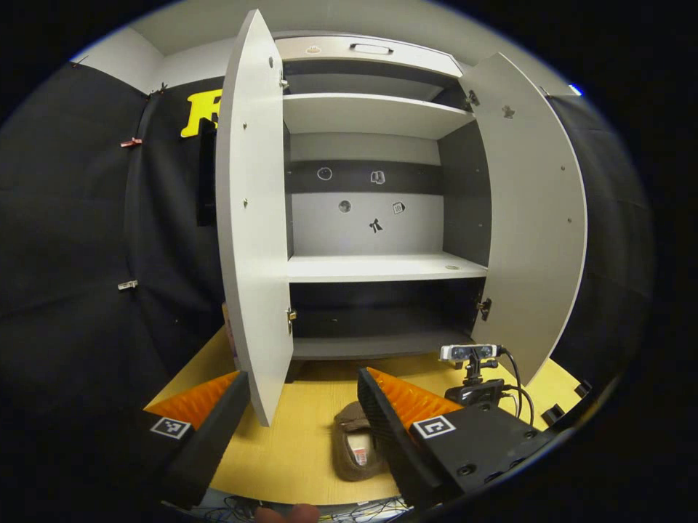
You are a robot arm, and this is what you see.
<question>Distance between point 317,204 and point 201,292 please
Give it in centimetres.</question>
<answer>67.7</answer>
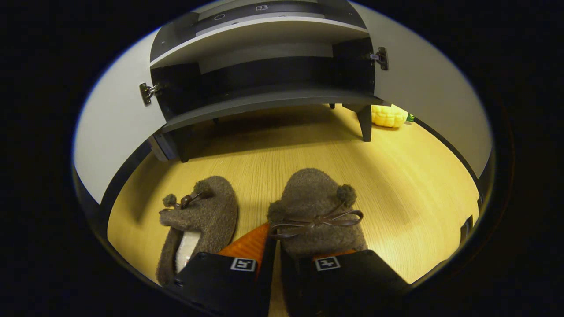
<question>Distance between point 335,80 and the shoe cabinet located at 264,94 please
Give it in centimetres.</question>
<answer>28.5</answer>
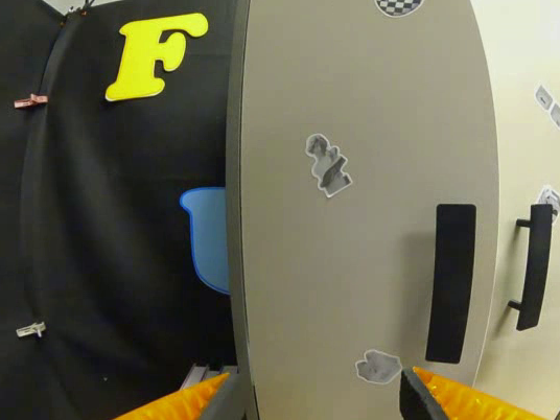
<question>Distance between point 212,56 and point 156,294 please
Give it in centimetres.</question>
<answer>79.1</answer>
